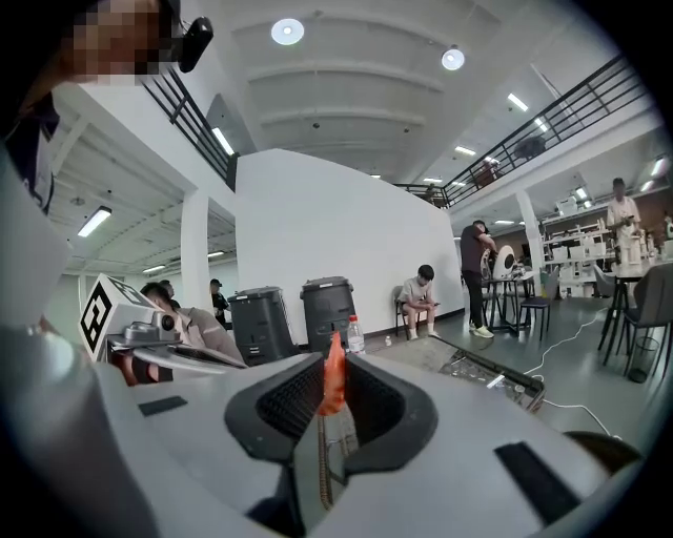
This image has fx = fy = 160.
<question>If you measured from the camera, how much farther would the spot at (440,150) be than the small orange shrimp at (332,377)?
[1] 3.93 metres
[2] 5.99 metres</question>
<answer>1</answer>
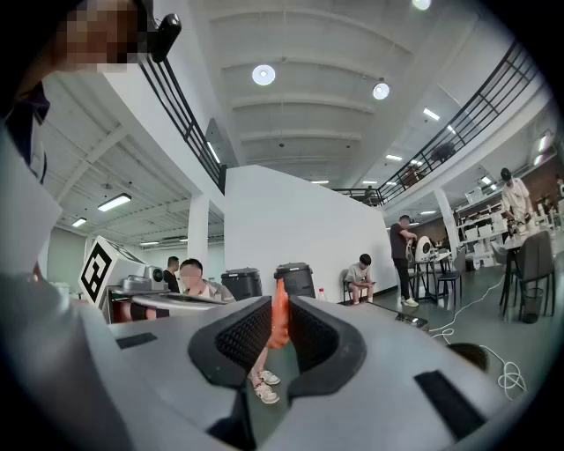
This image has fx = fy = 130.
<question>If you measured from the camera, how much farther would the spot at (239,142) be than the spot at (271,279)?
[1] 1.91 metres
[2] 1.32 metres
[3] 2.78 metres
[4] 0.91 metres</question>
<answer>1</answer>
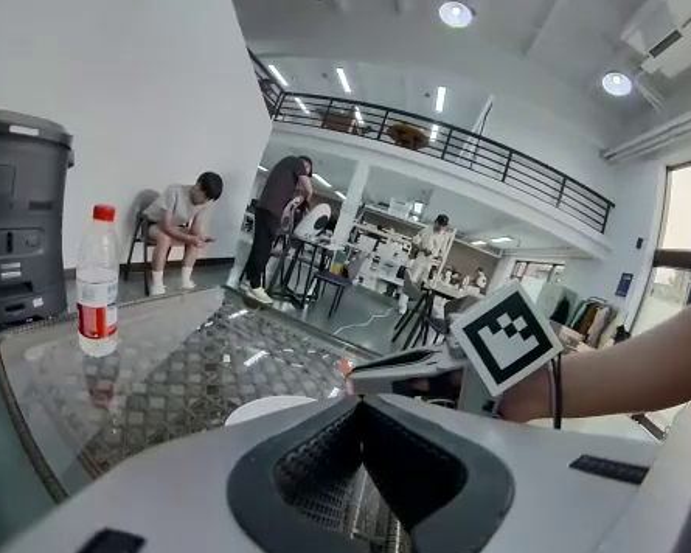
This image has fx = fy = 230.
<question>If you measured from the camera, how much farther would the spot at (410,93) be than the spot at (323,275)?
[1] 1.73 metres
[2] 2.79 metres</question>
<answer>2</answer>
